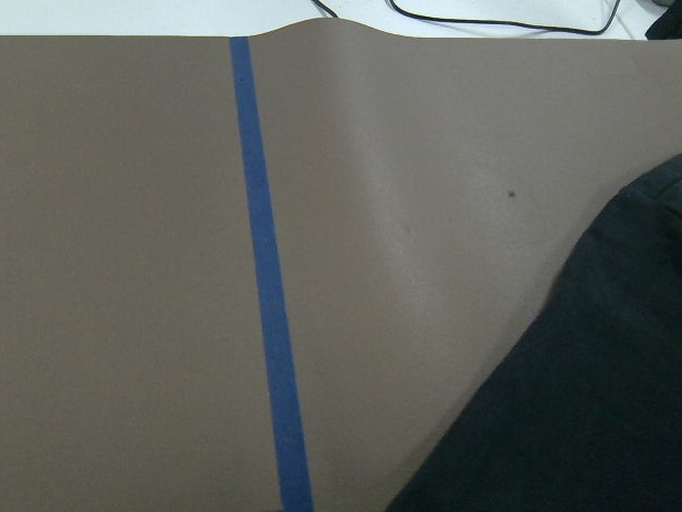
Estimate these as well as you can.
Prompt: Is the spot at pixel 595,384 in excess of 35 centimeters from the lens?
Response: No.

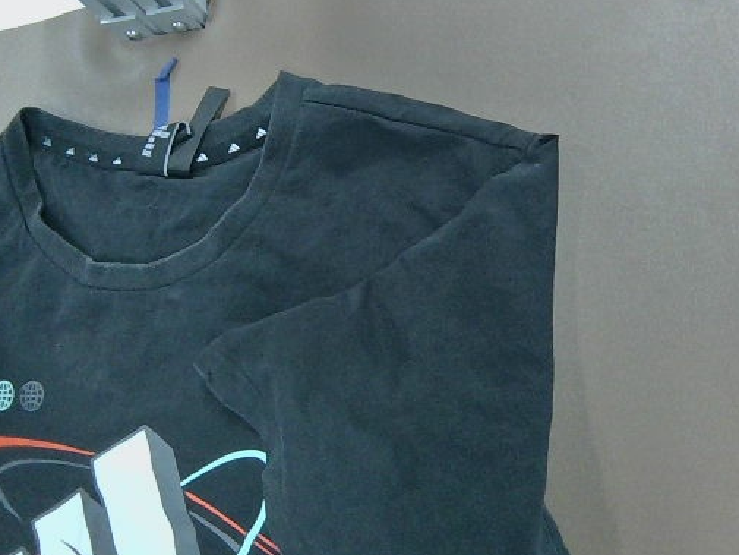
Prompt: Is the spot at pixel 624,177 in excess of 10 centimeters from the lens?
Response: Yes.

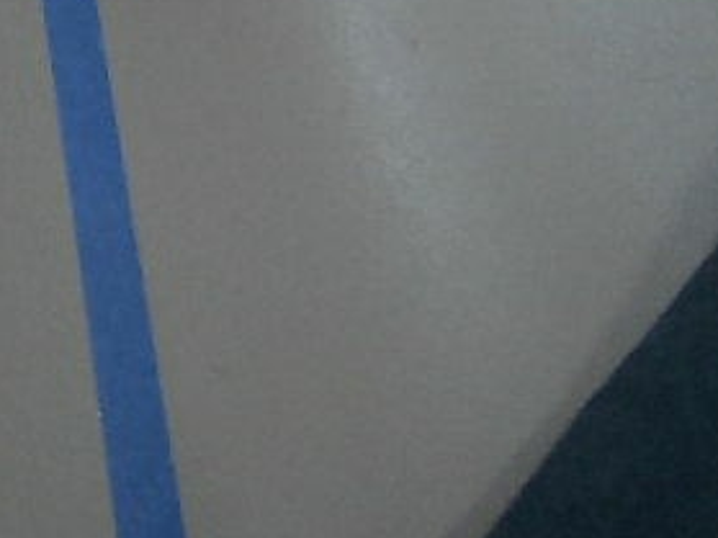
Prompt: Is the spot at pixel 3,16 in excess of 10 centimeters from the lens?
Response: Yes.

